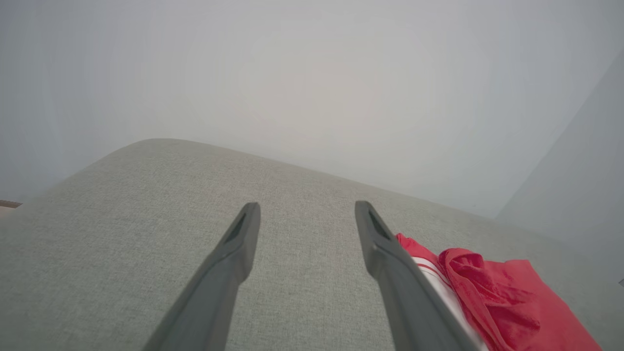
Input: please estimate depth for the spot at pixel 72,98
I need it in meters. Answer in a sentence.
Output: The camera sees the spot at pixel 72,98 at a depth of 0.603 meters.
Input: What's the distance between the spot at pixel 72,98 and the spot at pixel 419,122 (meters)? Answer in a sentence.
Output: The spot at pixel 419,122 lies at a distance from the spot at pixel 72,98 of about 0.922 meters.
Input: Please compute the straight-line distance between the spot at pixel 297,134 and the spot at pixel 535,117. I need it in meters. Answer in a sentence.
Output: The vector from the spot at pixel 297,134 to the spot at pixel 535,117 has a length of 0.655 meters.
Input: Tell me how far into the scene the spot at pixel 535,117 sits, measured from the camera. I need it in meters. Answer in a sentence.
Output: The spot at pixel 535,117 lies at roughly 0.627 meters from the camera.
